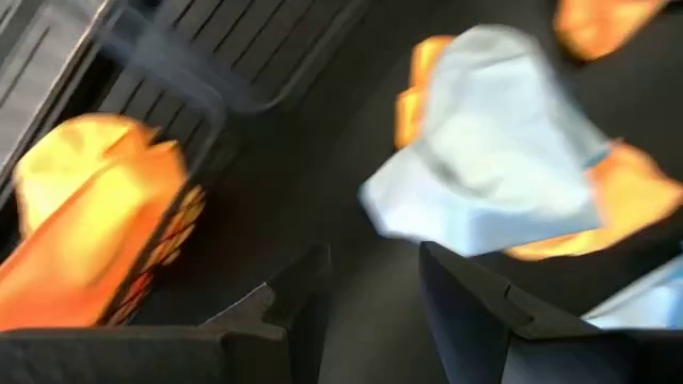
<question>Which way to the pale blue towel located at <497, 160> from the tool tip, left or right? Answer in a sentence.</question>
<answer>Relative to my fingers, the pale blue towel located at <497, 160> is on my right.</answer>
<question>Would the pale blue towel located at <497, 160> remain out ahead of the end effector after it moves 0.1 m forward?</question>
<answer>Yes</answer>
